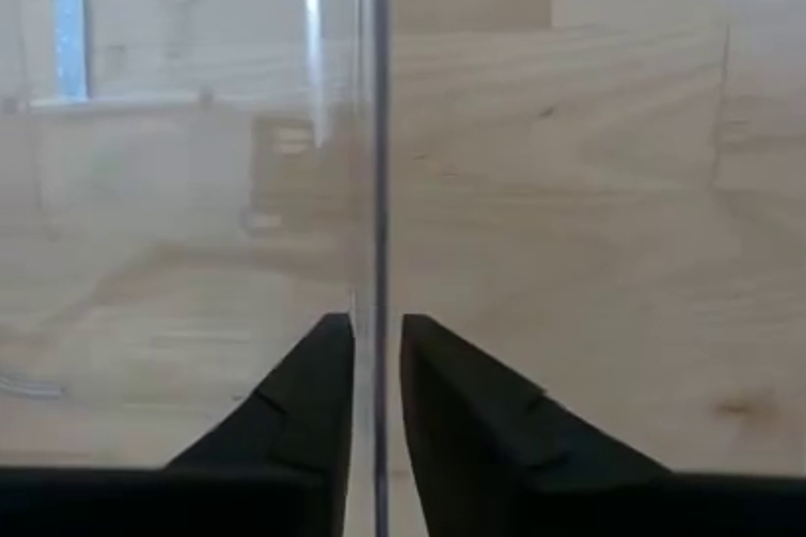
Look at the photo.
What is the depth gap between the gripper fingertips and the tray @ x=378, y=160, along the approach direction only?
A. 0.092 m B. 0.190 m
A. 0.092 m
